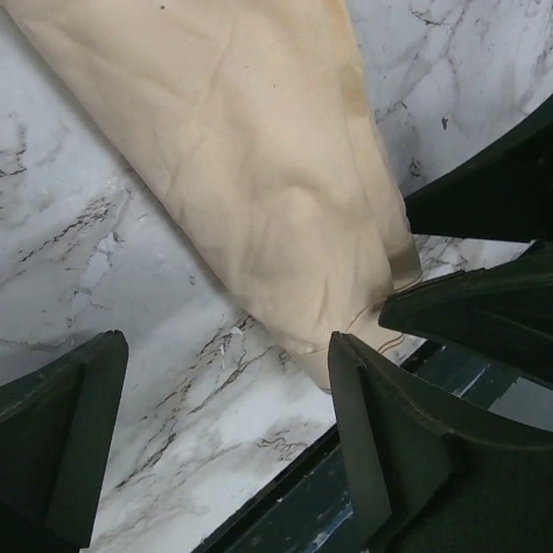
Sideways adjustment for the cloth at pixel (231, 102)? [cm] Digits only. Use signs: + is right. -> +0.2
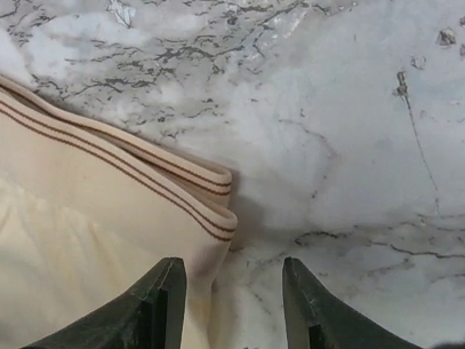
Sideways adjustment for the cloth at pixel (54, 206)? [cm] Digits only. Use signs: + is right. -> -7.8
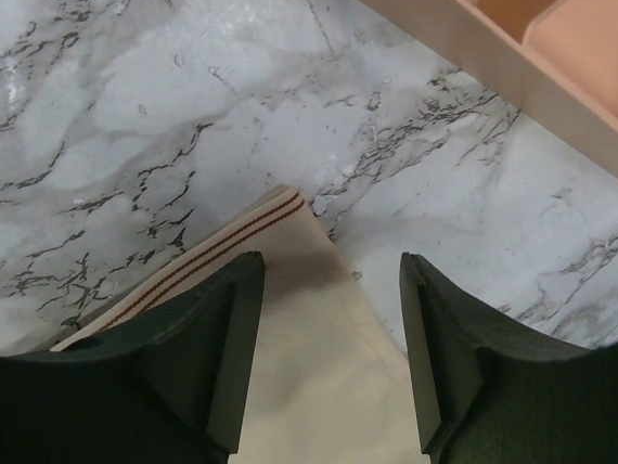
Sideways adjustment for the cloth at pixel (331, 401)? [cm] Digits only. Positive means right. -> -0.2
